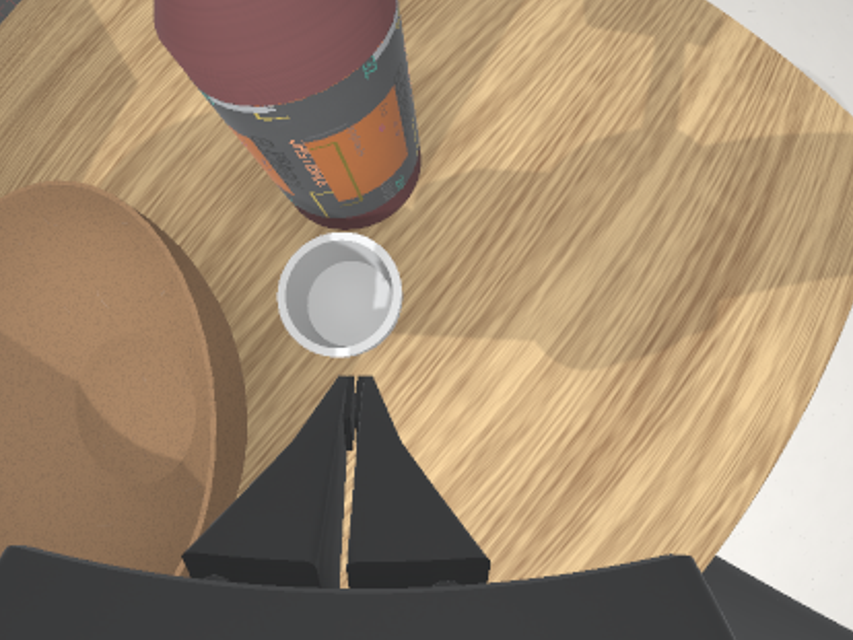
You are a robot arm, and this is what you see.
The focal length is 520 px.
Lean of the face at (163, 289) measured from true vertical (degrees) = 47
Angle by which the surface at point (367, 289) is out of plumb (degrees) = 90
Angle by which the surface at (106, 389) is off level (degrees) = 0
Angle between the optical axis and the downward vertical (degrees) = 8
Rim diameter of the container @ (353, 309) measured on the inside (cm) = 3.7
